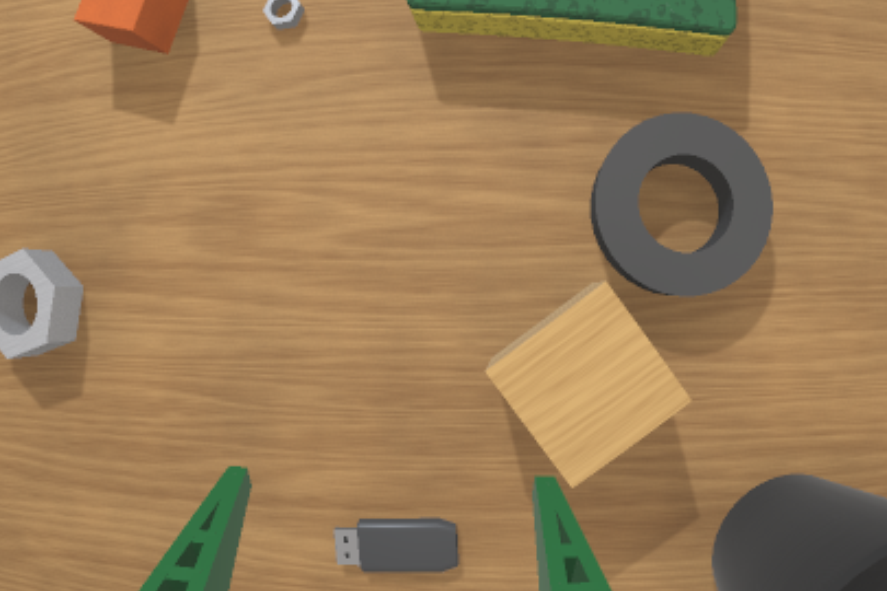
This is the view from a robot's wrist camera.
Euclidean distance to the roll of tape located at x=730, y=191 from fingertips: 14.5 centimeters
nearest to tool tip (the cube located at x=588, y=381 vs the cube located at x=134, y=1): the cube located at x=588, y=381
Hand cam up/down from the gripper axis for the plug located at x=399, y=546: down
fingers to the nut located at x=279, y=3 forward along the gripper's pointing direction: 16.3 centimeters
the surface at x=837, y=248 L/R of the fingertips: right
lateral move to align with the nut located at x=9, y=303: 16.8 centimeters left
